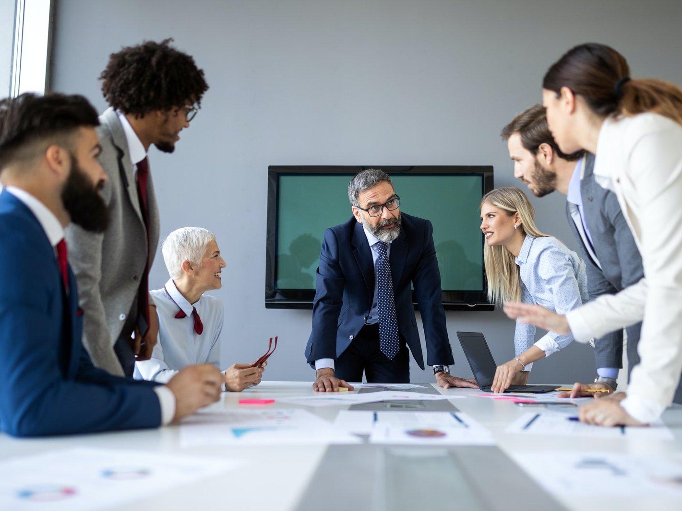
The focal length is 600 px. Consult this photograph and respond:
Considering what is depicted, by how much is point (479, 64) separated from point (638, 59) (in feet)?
3.32

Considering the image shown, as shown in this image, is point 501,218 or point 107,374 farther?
point 501,218

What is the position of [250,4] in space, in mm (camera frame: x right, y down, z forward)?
(-602, -1676, 4011)

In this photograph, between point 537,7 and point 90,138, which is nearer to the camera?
point 90,138

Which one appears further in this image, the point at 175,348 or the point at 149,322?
the point at 175,348

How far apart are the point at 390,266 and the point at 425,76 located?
5.83 feet

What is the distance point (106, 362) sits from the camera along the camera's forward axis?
136 cm

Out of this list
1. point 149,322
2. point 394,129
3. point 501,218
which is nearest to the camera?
point 149,322

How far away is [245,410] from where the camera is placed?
136cm

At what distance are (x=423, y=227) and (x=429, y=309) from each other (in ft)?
1.30

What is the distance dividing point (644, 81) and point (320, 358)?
5.03ft

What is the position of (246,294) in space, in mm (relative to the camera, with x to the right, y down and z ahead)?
(-603, 247, 3853)

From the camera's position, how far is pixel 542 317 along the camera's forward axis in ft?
4.20

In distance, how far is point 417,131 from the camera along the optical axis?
12.8ft

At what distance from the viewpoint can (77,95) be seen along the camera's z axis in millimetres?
1248

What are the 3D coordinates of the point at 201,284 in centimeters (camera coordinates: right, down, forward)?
(-60, 12, 257)

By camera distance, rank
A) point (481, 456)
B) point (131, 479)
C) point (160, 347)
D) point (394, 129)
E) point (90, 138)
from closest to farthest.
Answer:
point (131, 479)
point (481, 456)
point (90, 138)
point (160, 347)
point (394, 129)

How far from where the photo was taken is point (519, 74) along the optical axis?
3.89 meters

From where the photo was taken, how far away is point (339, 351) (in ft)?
8.38

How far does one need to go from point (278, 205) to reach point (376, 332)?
146 cm

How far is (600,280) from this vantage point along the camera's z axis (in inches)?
75.0

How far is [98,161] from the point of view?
1.49 metres

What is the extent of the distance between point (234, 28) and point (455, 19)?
1459mm
